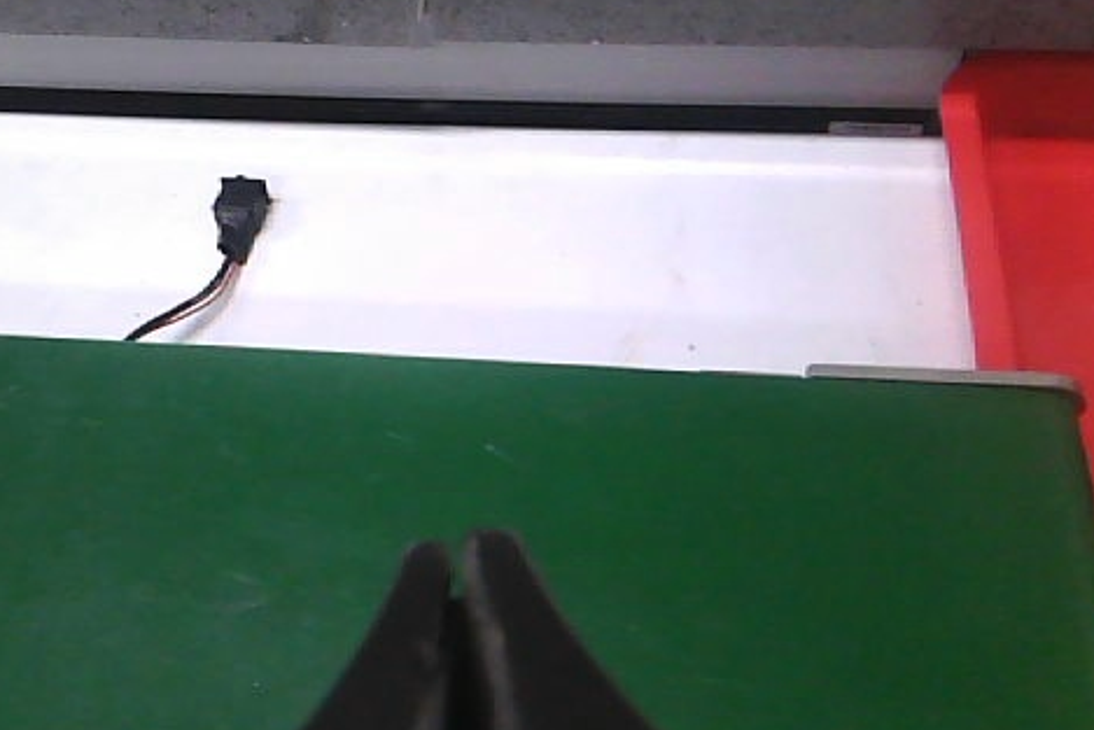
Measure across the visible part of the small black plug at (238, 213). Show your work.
Real size ≈ 3.6 cm
Edges: (225, 253), (251, 180)
Size in the image = √((251 − 225)² + (253 − 180)²) = 77 px
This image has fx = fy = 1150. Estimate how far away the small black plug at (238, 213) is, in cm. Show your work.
Depth = focal length × real size ÷ size in the image = 1150 × 3.6 ÷ 77 = 53.8 cm
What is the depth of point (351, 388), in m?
0.37
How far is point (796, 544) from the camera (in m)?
0.33
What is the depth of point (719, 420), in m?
0.35
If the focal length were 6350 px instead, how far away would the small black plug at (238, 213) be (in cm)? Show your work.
Depth = focal length × real size ÷ size in the image = 6350 × 3.6 ÷ 77 = 296.9 cm
